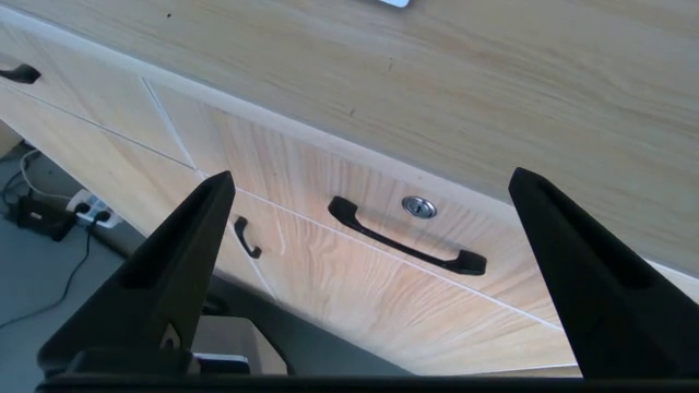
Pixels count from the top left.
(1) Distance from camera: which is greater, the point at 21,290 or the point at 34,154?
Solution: the point at 34,154
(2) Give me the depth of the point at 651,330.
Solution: 6.6 centimetres
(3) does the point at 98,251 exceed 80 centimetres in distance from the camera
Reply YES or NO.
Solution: YES
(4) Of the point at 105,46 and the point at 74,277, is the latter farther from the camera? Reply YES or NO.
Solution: YES
